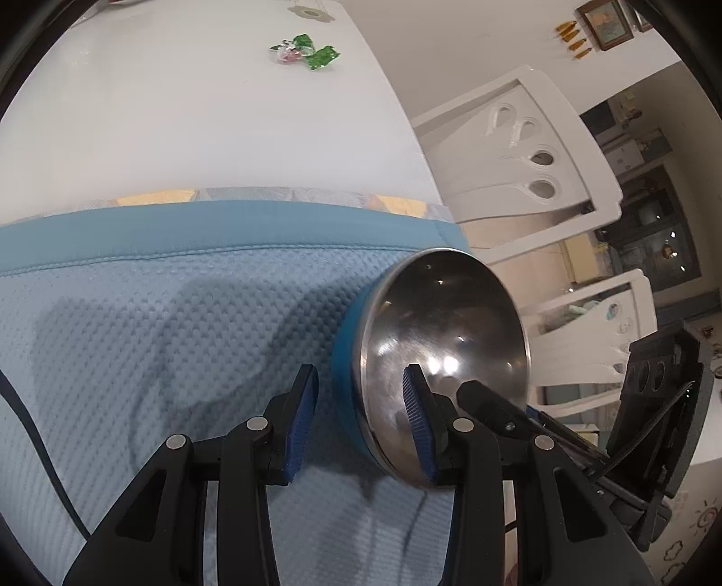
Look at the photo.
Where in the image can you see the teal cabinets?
Can't see any teal cabinets.
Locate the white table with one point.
<203, 126>
